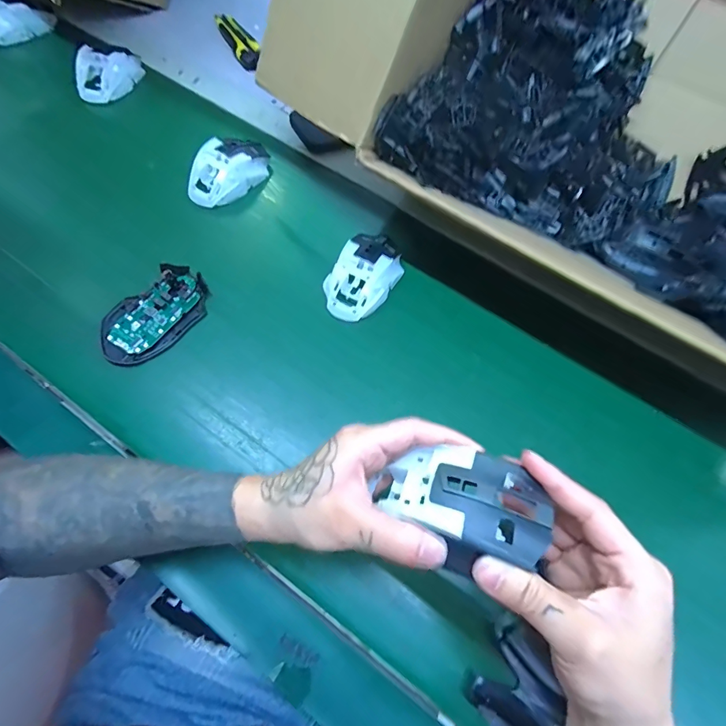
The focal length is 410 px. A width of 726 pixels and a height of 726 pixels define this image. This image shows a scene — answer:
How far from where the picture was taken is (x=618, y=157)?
0.458 m

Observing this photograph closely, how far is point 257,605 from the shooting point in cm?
31.5

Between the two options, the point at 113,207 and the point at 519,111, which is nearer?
the point at 519,111

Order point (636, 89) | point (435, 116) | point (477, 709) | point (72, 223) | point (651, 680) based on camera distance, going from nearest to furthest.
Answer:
1. point (651, 680)
2. point (477, 709)
3. point (435, 116)
4. point (636, 89)
5. point (72, 223)

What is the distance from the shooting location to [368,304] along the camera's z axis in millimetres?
434

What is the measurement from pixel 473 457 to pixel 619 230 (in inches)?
13.37

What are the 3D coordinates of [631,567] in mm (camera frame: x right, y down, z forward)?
(137, 105, 211)

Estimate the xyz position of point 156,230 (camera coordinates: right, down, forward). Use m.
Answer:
(-0.698, -0.446, 1.391)

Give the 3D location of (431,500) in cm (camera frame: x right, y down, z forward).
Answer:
(3.9, 7.9, 23.6)

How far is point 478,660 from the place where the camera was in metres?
0.311

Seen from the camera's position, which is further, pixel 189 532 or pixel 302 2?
pixel 302 2

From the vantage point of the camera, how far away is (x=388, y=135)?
0.388m

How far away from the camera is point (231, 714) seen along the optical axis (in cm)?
38.1

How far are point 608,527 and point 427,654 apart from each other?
187 mm

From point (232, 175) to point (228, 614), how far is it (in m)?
0.452

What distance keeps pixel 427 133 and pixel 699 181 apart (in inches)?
11.78

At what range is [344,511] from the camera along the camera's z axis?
235 mm

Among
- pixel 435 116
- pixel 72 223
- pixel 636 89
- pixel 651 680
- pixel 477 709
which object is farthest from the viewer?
pixel 72 223

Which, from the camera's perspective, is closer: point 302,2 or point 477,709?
point 477,709

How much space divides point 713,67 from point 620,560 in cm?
49.4

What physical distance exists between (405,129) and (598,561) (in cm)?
38.1

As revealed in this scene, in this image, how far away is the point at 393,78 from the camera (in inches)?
14.28

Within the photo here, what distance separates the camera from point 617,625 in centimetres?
19.9
